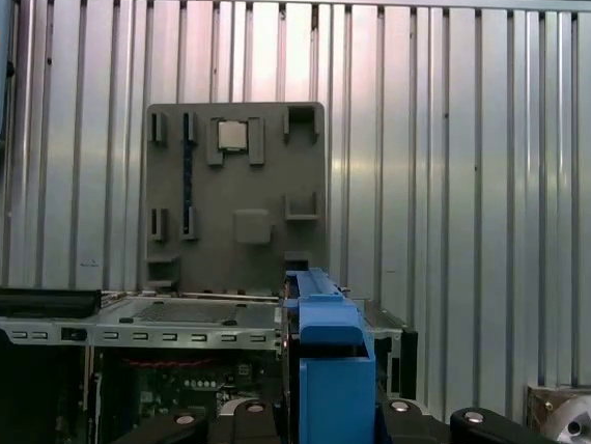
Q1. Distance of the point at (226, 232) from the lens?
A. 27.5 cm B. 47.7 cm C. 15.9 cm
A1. B. 47.7 cm

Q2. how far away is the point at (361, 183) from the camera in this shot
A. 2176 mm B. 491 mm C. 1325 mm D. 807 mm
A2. B. 491 mm

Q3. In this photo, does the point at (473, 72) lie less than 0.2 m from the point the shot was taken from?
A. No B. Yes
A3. A. No

